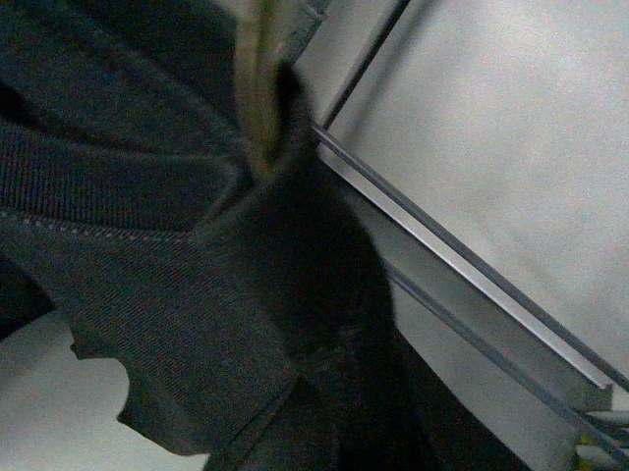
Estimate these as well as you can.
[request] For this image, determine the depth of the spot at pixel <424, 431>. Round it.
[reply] 6 centimetres.
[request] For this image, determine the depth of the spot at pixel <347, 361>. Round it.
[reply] 7 centimetres.
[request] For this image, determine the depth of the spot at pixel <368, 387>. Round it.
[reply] 7 centimetres.
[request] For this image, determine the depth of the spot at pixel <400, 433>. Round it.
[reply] 6 centimetres.
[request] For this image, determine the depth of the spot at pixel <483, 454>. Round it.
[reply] 6 centimetres.
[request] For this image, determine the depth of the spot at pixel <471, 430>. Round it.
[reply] 6 centimetres.
